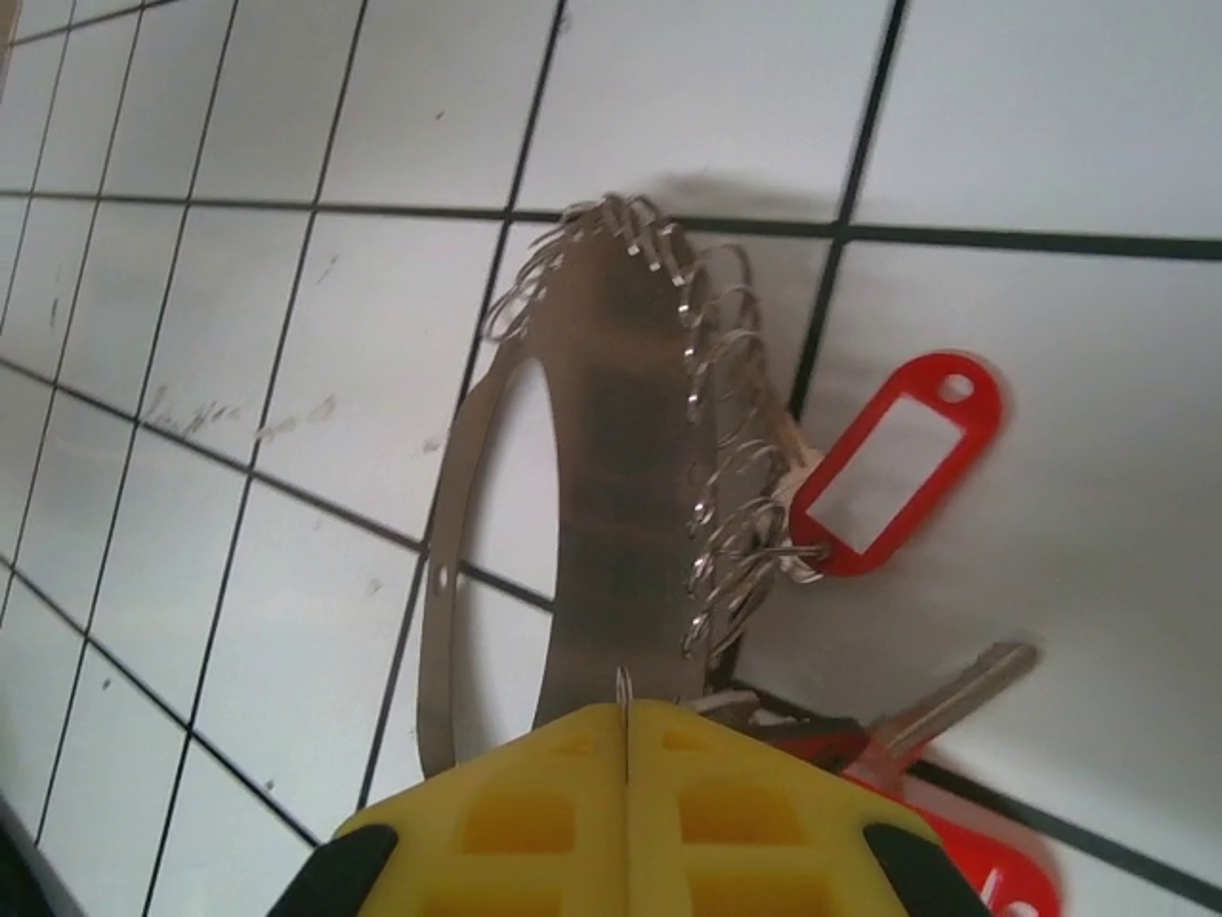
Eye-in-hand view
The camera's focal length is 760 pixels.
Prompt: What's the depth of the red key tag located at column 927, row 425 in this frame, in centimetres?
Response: About 14.6 cm

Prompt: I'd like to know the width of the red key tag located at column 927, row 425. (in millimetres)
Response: About 23 mm

